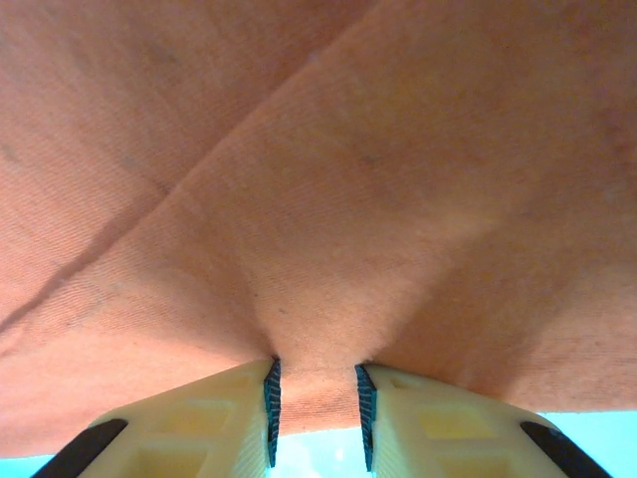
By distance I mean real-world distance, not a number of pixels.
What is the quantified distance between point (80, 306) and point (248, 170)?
5.3cm

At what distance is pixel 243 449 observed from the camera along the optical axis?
6.1 cm

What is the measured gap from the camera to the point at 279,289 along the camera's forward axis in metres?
0.073

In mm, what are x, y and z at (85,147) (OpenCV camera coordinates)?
(-36, -14, 61)

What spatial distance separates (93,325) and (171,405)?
3.1 cm

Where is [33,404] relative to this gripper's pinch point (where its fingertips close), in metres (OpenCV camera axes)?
(-0.087, 0.017, 0.024)

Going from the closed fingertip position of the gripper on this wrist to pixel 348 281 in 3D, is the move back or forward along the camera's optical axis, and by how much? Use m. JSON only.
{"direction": "back", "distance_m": 0.025}

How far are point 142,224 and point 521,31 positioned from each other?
62mm

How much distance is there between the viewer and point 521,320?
2.69 inches

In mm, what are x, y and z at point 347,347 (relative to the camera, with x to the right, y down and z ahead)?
(6, 22, 81)

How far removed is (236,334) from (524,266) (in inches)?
2.26

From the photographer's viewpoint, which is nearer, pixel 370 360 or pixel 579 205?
pixel 579 205

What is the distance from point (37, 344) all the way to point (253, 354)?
5.5 cm

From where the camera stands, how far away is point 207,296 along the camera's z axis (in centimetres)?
7.7

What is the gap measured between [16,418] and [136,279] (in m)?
0.097

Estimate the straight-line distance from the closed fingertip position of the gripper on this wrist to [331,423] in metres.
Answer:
0.017

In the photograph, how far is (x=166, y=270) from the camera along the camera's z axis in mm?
73

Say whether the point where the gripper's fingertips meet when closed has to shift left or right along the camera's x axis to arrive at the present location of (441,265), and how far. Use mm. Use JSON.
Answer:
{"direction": "right", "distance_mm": 19}

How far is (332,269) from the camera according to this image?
0.224 feet

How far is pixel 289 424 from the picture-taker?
105mm

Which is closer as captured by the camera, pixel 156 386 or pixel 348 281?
pixel 348 281

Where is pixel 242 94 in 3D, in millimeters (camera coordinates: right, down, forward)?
(-10, -19, 52)

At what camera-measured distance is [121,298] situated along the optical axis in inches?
3.12

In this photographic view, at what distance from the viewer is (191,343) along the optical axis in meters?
0.087
